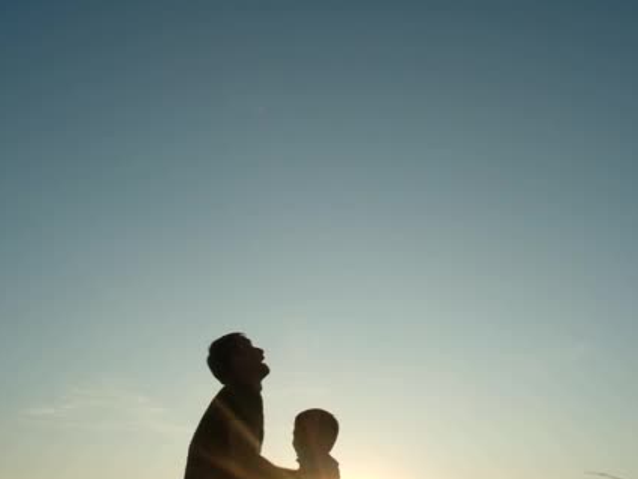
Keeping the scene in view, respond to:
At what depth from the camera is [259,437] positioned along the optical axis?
6.83 meters

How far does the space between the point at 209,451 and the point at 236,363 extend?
91 cm

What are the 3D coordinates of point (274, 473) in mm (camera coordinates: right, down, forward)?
(-416, 2199, 6346)

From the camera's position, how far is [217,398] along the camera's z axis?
6.77 meters

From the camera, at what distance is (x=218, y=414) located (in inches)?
261

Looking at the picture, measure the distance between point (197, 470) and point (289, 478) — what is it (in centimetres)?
88

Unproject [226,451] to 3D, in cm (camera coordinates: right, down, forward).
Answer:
(-88, 202, 644)

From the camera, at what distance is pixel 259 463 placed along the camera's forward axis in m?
6.40

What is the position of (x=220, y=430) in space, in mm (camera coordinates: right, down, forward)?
(-955, 1850, 6535)

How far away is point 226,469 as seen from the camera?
6354 mm

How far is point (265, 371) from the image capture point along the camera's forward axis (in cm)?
710

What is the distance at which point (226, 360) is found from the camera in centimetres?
700

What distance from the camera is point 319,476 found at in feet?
21.2

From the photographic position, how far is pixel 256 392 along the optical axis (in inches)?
276
